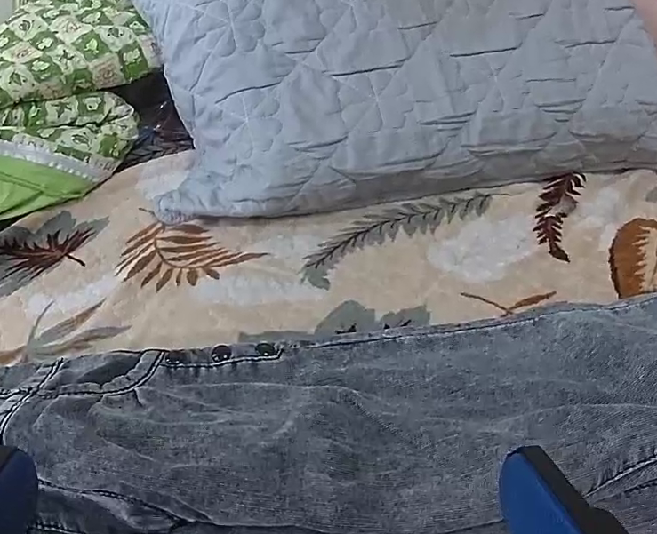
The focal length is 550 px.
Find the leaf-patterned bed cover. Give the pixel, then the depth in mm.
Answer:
(231, 271), 504 mm

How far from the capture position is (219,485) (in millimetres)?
254

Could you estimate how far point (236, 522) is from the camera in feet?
0.834

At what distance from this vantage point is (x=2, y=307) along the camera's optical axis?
47.7 cm

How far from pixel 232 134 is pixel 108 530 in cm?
42.4

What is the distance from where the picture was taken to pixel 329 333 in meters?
0.426

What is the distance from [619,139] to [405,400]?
0.436 m

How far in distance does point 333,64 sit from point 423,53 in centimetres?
10.0

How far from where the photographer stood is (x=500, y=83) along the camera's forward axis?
21.95 inches

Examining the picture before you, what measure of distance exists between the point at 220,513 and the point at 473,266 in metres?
0.325

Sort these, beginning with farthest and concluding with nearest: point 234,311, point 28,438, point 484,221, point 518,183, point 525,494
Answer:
point 518,183, point 484,221, point 234,311, point 28,438, point 525,494

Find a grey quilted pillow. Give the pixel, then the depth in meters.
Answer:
(407, 55), 0.565 meters

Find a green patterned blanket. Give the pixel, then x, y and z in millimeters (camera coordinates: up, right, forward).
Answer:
(20, 126), at (175, -366, 568)

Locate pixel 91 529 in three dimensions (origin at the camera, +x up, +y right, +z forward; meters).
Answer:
(-0.145, -0.129, 0.256)

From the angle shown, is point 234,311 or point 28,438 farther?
point 234,311

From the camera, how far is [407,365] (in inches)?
14.78

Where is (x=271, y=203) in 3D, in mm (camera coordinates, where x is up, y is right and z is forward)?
(65, -57, 554)

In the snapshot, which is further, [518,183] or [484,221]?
[518,183]

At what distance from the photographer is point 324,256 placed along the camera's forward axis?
51.5 centimetres

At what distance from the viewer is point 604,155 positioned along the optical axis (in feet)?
1.921
